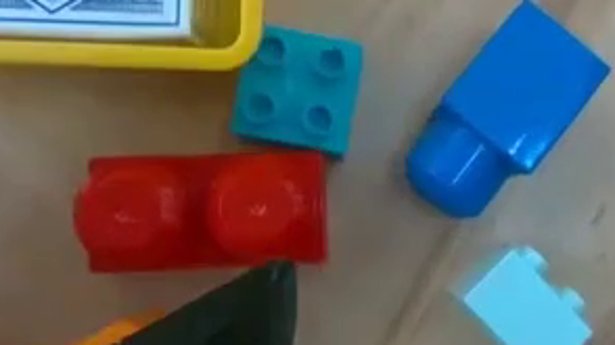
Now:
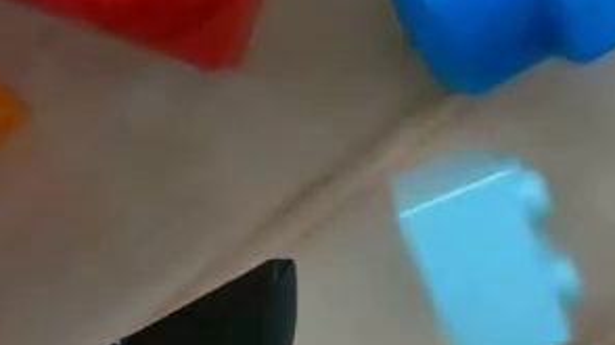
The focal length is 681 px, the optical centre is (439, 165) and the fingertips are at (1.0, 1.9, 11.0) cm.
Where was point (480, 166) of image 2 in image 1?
[496, 254]
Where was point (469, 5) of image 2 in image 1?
[454, 166]
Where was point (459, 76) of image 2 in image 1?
[461, 207]
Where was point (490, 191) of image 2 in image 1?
[509, 265]
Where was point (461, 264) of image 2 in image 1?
[510, 309]
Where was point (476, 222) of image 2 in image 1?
[508, 286]
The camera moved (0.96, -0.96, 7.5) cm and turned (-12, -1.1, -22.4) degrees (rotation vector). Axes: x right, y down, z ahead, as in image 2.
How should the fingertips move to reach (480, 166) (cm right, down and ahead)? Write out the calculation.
Match in image 1: (496, 254)
Lens distortion: small
With the camera's turn undone = (496, 254) rotated by (12, 1.1, 22.4) degrees = (498, 132)
Parallax in y = 132 - 166 = -34 px
Pixels from centre = 132 - 165 = -33 px
Depth = (focal length * move down - pixels from centre * move ahead) / parallax = (681 * (-0.96) - (-33) * 7.5) / (-34) = (-653.76 - (-247.5)) / (-34) = -406.26 / (-34) = 11.9 cm
Right of the camera = (x - centre x) * depth / focal length = (480 - 439) * 11.9 / 681 = 0.7 cm
Down from the camera = (y - centre y) * depth / focal length = (166 - 165) * 11.9 / 681 = 0.0 cm
From the fingertips = (right, down, depth) - fingertips = (0.7, 0.0, 11.9) - (1.0, 1.9, 11.0) = (-0.3, -1.9, 0.9) cm
Is that point where the fingertips would close? no
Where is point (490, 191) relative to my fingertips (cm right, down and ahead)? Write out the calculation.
Match in image 1: (509, 265)
Lens distortion: small
With the camera's turn undone = (509, 265) rotated by (12, 1.1, 22.4) degrees = (505, 147)
Parallax in y = 147 - 191 = -44 px
Pixels from centre = 147 - 165 = -18 px
Depth = (focal length * move down - pixels from centre * move ahead) / parallax = (681 * (-0.96) - (-18) * 7.5) / (-44) = (-653.76 - (-135)) / (-44) = -518.76 / (-44) = 11.8 cm
Right of the camera = (x - centre x) * depth / focal length = (490 - 439) * 11.8 / 681 = 0.9 cm
Down from the camera = (y - centre y) * depth / focal length = (191 - 165) * 11.8 / 681 = 0.5 cm
From the fingertips = (right, down, depth) - fingertips = (0.9, 0.5, 11.8) - (1.0, 1.9, 11.0) = (-0.1, -1.4, 0.8) cm
Is that point where the fingertips would close? maybe
